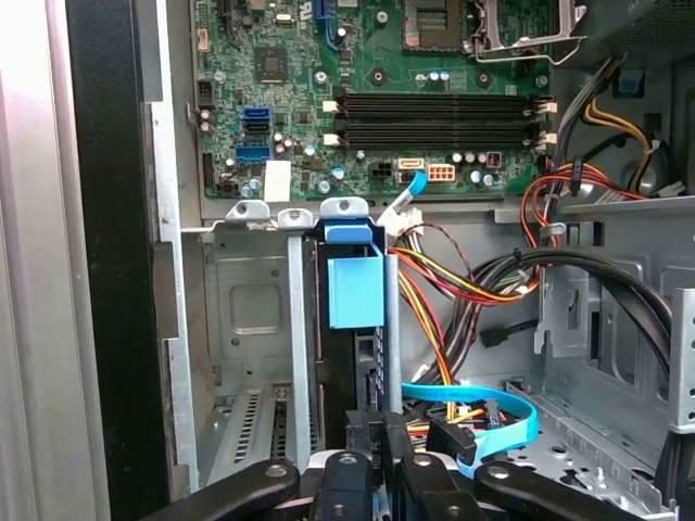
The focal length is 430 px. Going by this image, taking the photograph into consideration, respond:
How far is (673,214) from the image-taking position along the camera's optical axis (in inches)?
8.24

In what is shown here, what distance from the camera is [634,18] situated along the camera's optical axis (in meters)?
0.242

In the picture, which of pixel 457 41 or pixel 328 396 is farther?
pixel 457 41

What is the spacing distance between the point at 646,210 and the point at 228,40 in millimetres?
267

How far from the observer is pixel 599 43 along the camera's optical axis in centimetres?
27.3

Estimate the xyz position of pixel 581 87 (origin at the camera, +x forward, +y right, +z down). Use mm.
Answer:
(316, 174, -133)

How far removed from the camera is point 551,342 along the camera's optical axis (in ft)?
0.907

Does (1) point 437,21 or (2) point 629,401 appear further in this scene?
(1) point 437,21

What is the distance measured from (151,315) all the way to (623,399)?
0.844 ft

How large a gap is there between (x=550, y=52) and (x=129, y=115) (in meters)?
0.277

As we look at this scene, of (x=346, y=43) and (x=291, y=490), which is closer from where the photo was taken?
(x=291, y=490)

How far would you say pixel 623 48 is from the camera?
28.3 centimetres

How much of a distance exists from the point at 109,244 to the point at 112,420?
0.056 meters

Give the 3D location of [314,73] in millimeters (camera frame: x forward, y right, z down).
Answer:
(284, -22, -128)

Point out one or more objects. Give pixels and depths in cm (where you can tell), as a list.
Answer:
- disk [353, 327]: 15.9 cm
- flat blue cable [506, 439]

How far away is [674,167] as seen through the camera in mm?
324

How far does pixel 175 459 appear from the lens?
0.472 feet

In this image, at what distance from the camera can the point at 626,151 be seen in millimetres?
327
